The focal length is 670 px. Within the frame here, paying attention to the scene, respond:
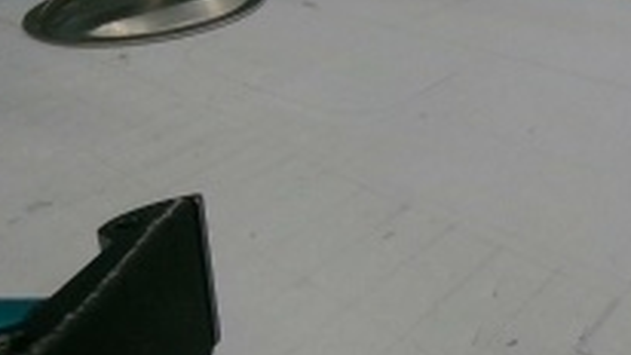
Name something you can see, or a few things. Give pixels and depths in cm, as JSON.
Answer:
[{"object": "counter", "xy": [519, 139], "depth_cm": 25.7}]

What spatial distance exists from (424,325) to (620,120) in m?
0.142

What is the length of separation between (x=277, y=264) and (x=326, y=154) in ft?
0.221

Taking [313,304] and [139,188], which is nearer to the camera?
[313,304]

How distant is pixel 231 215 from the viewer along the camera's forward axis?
237mm

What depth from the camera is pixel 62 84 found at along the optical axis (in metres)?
0.355

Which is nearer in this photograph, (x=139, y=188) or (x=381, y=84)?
(x=139, y=188)

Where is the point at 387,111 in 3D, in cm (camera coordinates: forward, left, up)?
(29.1, -3.2, 2.9)

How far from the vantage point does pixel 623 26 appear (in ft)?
1.152

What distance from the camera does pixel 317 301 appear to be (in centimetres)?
19.3

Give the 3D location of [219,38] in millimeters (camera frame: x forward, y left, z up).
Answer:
(393, 52, 78)

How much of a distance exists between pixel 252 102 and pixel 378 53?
7.7cm

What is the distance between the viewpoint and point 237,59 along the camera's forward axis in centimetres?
36.2

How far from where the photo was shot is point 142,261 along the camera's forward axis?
8.1 centimetres

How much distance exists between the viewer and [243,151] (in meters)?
0.274

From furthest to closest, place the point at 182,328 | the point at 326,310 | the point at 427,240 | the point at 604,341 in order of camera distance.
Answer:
the point at 427,240 > the point at 326,310 > the point at 604,341 > the point at 182,328

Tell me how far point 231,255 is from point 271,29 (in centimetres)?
21.3

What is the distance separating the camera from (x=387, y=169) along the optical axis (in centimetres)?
25.0
